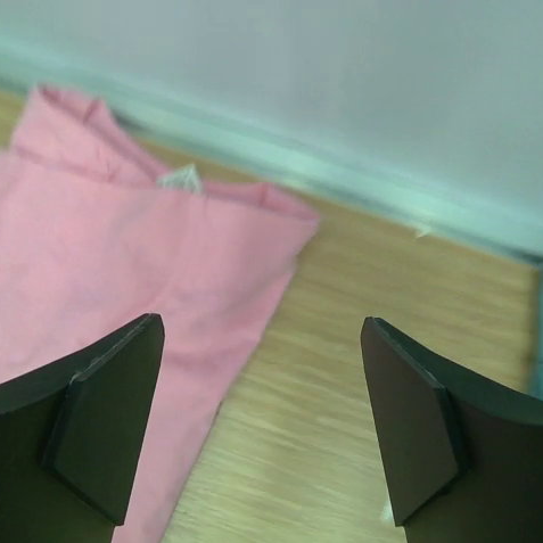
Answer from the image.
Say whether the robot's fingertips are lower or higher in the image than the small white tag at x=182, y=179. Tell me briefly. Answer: The robot's fingertips are lower in the image.
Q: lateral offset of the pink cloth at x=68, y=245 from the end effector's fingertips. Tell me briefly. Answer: Around 14.3 cm left.
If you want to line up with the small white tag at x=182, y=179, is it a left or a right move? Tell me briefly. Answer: My answer: left.
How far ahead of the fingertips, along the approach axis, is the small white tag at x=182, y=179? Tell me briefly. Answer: About 18.4 cm along the axis.
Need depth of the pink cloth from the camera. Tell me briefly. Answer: Maybe 32.6 cm.
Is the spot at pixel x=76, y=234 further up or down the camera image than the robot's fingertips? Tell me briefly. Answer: The spot at pixel x=76, y=234 is further up in the camera image.
